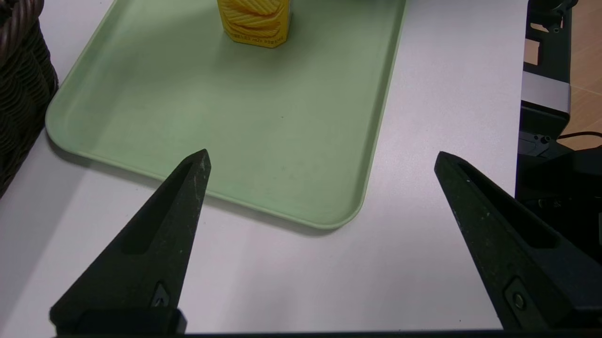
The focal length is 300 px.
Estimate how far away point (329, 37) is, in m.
0.305
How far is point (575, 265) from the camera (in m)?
0.070
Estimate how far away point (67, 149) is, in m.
0.240
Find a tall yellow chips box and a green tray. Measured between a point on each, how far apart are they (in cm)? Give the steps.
Tall yellow chips box: pixel (256, 19), depth ~ 25.9 cm
Green tray: pixel (172, 92), depth ~ 27.2 cm
Difference in the image plane ~ 9.7 cm
Depth difference = 27.2 - 25.9 = 1.3 cm
Distance = sqrt(difference in the image plane**2 + depth difference**2) = sqrt(9.7**2 + 1.3**2) = 9.8 cm
